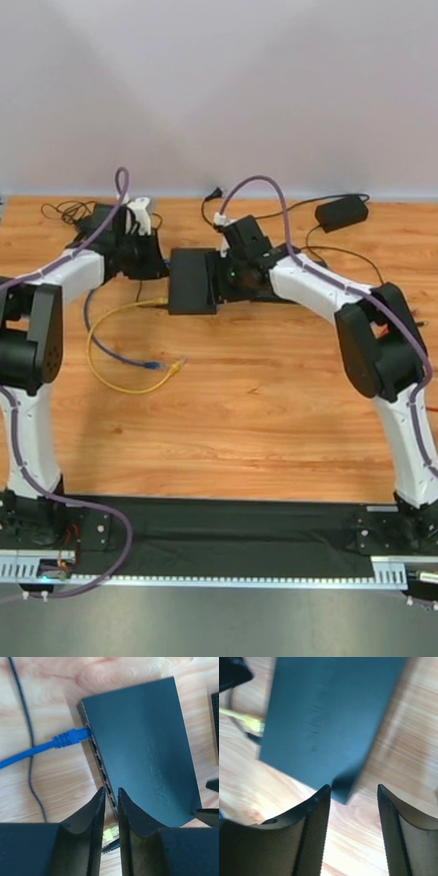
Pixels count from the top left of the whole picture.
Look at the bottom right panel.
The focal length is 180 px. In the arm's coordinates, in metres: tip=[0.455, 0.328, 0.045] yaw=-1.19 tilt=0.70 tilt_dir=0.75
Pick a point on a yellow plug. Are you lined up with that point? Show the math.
Yellow plug: pixel (254, 724)
Where the gripper would land if lowered vertically: (353, 789)
Offset right in the image ≈ -0.103 m
Offset up in the image ≈ 0.054 m
Image right, in the arm's axes = (cos(yaw), sin(yaw)) = (cos(-1.19), sin(-1.19)) = (0.372, -0.928)
Image up, in the arm's axes = (-sin(yaw), cos(yaw)) = (0.928, 0.372)
Move = offset right · image right + offset up · image up = -0.103 · (0.372, -0.928) + 0.054 · (0.928, 0.372) = (0.012, 0.116) m
Target = tip + move = (0.455, 0.328) + (0.012, 0.116) = (0.467, 0.444) m
Length of the move = √(0.012² + 0.116²) = 0.117 m
Lined up (within 0.02 m)? 0.117 ≥ 0.02, so no
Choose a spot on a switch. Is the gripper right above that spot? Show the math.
Switch: pixel (325, 711)
Where the gripper would land if lowered vertically: (353, 789)
Offset right in the image ≈ -0.021 m
Offset up in the image ≈ 0.062 m
Image right, in the arm's axes = (cos(yaw), sin(yaw)) = (cos(-1.19), sin(-1.19)) = (0.372, -0.928)
Image up, in the arm's axes = (-sin(yaw), cos(yaw)) = (0.928, 0.372)
Move = offset right · image right + offset up · image up = -0.021 · (0.372, -0.928) + 0.062 · (0.928, 0.372) = (0.050, 0.043) m
Target = tip + move = (0.455, 0.328) + (0.050, 0.043) = (0.505, 0.371) m
Length of the move = √(0.050² + 0.043²) = 0.066 m
Lined up (within 0.02 m)? 0.066 ≥ 0.02, so no
